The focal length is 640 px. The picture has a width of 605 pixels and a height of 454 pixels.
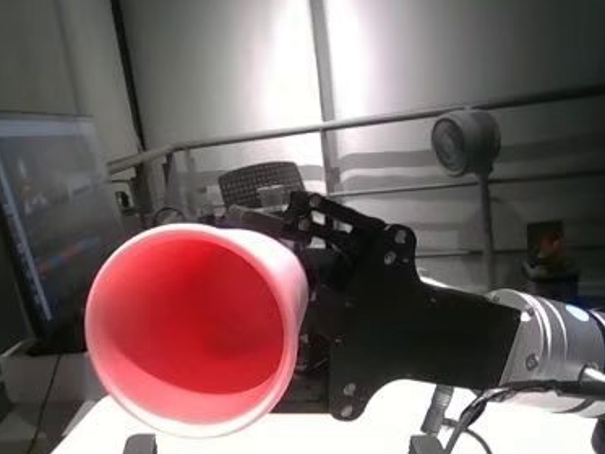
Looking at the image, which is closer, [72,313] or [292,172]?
[72,313]

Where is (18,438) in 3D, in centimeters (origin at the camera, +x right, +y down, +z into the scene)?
(-50.2, 37.4, 105.9)

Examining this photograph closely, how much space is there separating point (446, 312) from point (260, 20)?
3.14 metres

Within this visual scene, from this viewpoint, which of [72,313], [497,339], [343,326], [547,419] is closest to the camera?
[343,326]

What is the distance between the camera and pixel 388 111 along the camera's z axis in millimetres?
3236

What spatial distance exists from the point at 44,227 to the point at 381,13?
2.43 meters

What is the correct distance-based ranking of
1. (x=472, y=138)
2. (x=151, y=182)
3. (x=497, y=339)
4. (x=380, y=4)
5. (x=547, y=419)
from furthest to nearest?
(x=151, y=182) > (x=380, y=4) > (x=472, y=138) > (x=547, y=419) > (x=497, y=339)

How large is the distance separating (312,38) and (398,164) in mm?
752

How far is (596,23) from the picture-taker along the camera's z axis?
2.95 metres

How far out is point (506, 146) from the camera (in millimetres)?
3151

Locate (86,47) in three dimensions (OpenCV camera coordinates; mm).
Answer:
(-938, -776, 2754)

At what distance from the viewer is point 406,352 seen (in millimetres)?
287

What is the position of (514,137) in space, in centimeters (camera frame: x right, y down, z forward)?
(99.6, -41.8, 313.2)

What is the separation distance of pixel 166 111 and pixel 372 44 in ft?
3.75

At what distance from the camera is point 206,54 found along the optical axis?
10.955 feet

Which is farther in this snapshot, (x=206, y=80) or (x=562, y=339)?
(x=206, y=80)

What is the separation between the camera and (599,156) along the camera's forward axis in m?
3.06

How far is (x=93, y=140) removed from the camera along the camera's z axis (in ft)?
4.89

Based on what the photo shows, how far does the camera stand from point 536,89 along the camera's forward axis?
3068mm

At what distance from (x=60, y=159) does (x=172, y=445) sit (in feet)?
2.51

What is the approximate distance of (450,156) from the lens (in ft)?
9.12

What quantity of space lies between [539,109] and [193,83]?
67.35 inches

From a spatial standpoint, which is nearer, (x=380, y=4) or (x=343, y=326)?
(x=343, y=326)
